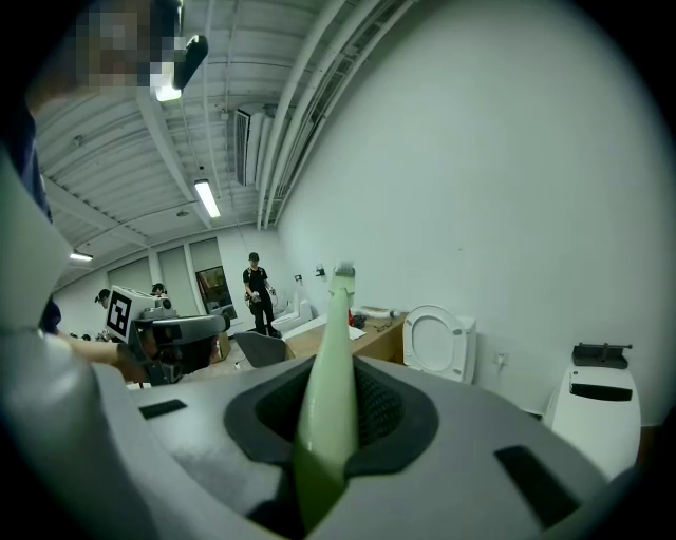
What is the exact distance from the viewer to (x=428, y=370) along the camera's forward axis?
0.725 meters

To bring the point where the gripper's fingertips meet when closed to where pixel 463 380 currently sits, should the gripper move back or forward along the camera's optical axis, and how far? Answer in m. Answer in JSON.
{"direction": "forward", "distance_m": 0.437}

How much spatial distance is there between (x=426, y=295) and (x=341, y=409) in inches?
40.92

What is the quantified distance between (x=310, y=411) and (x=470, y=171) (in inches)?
37.61

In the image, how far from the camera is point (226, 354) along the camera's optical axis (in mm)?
2328

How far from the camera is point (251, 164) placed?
1614 mm

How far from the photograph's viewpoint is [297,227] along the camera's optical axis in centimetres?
255.2

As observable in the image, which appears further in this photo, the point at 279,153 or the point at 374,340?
the point at 279,153

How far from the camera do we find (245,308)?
3400mm

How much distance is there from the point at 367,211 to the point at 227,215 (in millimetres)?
3319

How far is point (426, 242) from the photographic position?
85.5 cm

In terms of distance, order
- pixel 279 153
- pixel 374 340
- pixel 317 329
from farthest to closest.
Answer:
pixel 279 153 → pixel 317 329 → pixel 374 340

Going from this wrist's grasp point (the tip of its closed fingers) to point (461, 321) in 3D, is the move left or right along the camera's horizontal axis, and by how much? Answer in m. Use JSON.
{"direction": "right", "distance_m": 0.570}

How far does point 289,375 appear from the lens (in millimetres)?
71

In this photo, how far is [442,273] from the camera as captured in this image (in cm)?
81.6

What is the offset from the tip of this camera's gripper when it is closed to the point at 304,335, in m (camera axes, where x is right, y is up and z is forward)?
(-0.254, -0.415, 1.068)

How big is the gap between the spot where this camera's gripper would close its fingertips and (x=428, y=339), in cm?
82.8

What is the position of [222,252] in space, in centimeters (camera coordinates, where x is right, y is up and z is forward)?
(-272.2, 53.7, 324.2)

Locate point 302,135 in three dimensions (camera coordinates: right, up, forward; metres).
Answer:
(-0.388, 1.512, 1.374)

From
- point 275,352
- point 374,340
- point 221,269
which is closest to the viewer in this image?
point 374,340

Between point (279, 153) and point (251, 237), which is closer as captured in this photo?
point (279, 153)

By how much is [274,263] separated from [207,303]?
191.2 cm

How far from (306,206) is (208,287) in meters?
3.115

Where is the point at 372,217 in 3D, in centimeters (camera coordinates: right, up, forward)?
(25.7, 44.1, 116.5)

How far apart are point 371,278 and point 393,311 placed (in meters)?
0.369

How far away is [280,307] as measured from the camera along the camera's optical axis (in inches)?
133.80

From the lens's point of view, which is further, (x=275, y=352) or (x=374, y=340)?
(x=275, y=352)
